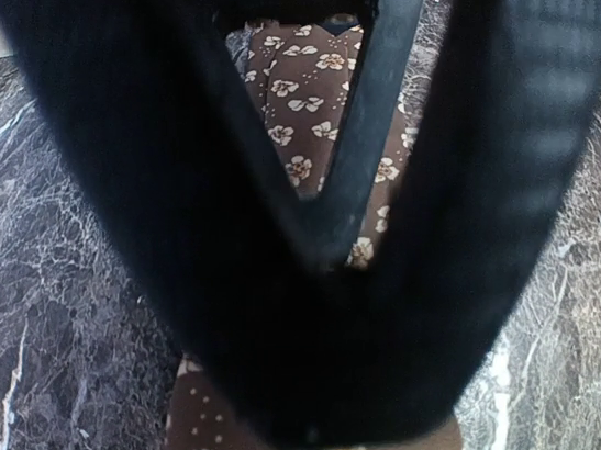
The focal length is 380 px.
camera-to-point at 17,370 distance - 11 cm.
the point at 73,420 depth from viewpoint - 10 cm.
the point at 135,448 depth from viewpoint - 8 cm.
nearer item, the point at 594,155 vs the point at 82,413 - The point at 82,413.
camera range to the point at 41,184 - 14 cm.
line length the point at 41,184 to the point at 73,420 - 10 cm.
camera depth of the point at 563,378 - 10 cm.
